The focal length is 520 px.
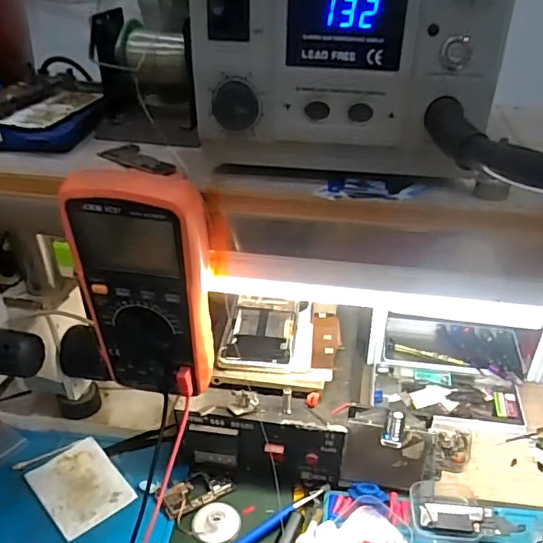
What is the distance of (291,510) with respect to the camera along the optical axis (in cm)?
46.1

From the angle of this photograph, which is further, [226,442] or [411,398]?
[411,398]

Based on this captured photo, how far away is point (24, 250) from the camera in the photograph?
0.485 metres

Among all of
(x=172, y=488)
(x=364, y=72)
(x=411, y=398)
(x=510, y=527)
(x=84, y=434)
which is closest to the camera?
(x=364, y=72)

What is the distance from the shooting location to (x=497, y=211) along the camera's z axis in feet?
1.221

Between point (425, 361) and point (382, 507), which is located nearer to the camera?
point (382, 507)

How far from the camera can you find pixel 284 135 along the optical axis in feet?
1.215

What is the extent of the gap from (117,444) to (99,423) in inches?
1.42

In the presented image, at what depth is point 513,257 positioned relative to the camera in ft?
1.257

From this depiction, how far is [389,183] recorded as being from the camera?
0.382 meters

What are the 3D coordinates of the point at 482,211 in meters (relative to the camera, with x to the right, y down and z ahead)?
(0.149, -0.040, 0.376)

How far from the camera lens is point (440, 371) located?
649 millimetres

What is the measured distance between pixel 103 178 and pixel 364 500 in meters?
0.350

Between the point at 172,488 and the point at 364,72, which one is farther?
the point at 172,488

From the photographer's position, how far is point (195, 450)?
49.8 centimetres

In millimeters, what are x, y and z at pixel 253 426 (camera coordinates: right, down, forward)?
(-17, 148, 477)

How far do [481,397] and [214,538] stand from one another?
0.361 m

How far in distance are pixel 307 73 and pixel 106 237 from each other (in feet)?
0.538

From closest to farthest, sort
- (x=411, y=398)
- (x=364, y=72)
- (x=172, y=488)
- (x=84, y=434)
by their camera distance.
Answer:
1. (x=364, y=72)
2. (x=172, y=488)
3. (x=84, y=434)
4. (x=411, y=398)

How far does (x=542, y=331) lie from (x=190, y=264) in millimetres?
460

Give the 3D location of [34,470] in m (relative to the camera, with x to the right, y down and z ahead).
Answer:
(-0.243, 0.205, 0.518)

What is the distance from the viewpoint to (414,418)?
47.6cm

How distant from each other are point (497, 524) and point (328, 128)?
359 millimetres
